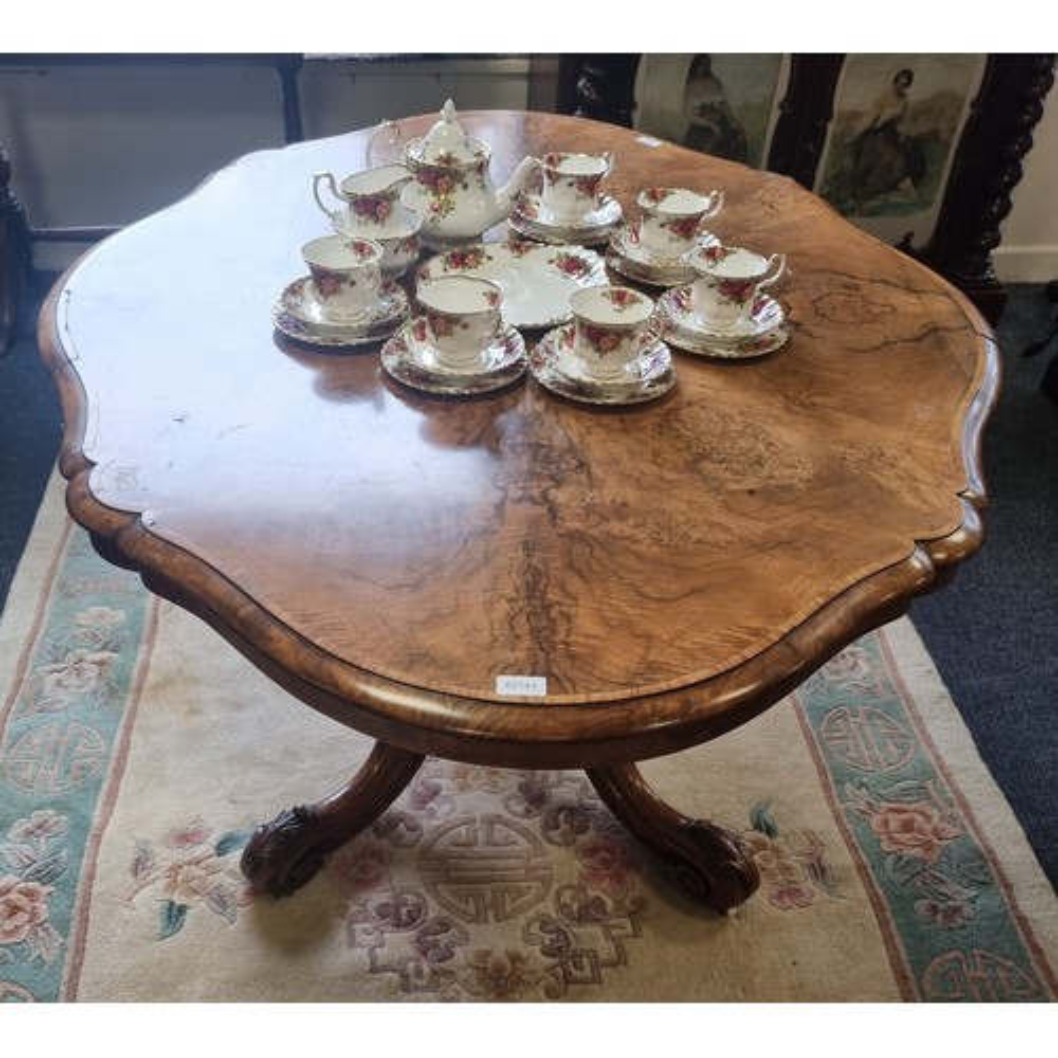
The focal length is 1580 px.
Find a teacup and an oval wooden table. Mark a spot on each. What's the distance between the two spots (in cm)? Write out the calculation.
Teacup: pixel (731, 282), depth ~ 176.2 cm
Oval wooden table: pixel (523, 494), depth ~ 156.4 cm
Gap in the image plane ~ 33.3 cm
Depth gap = 176.2 - 156.4 = 19.8 cm
Distance = sqrt(gap in the image plane**2 + depth gap**2) = sqrt(33.3**2 + 19.8**2) = 38.7 cm
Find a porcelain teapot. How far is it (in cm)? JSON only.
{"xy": [455, 183], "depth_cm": 188.9}
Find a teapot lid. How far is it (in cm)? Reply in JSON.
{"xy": [447, 140], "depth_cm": 187.9}
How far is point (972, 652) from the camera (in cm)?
235.1
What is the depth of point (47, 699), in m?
2.17
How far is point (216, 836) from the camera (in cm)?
200.9
